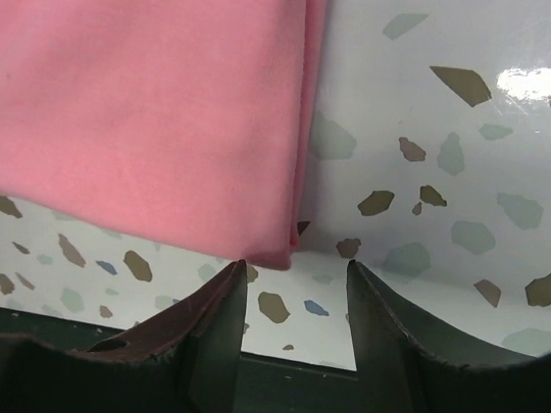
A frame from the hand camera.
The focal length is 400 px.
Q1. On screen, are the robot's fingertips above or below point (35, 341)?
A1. above

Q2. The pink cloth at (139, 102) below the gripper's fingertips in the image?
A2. no

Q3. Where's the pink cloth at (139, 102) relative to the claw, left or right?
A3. left

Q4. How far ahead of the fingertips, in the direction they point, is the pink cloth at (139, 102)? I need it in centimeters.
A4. 3.6

